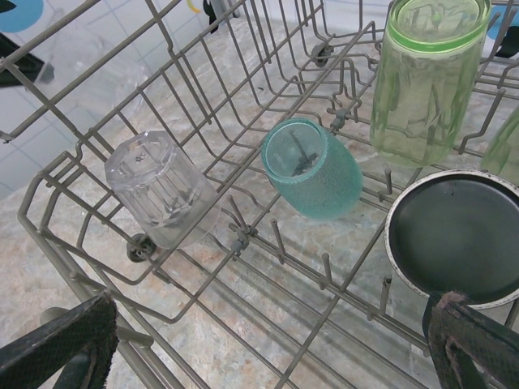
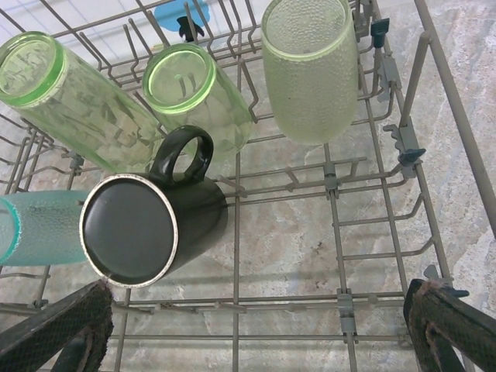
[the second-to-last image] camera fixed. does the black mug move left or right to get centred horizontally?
left

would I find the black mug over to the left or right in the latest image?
left

